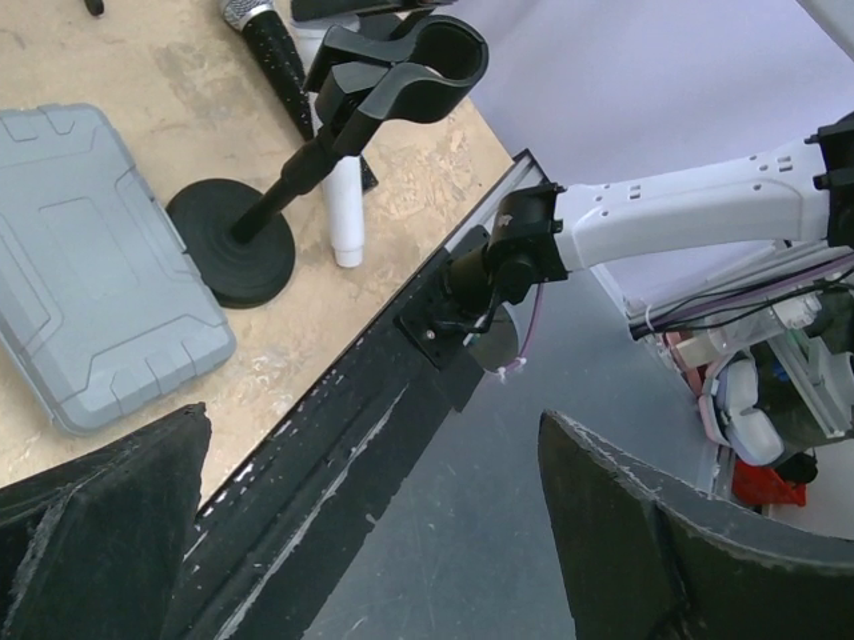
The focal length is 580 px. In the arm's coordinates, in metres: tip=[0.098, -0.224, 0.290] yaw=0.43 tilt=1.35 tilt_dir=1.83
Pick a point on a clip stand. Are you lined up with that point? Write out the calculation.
Clip stand: pixel (402, 79)
Going straight down, the gripper lands at: (115, 520)
Gap right in the image ≈ 0.040 m
Gap up in the image ≈ 0.191 m
Image right, in the arm's axes = (cos(yaw), sin(yaw)) = (cos(0.43), sin(0.43)) = (0.909, 0.417)
Image up, in the arm's axes = (-sin(yaw), cos(yaw)) = (-0.417, 0.909)
Move = gap right × image right + gap up × image up = 0.040 × (0.909, 0.417) + 0.191 × (-0.417, 0.909) = (-0.043, 0.190) m
New position = tip + move = (0.098, -0.224) + (-0.043, 0.190) = (0.055, -0.034) m
Distance to move = √((-0.043)² + 0.190²) = 0.195 m
Lined up (within 0.02 m)? 0.195 ≥ 0.02, so no
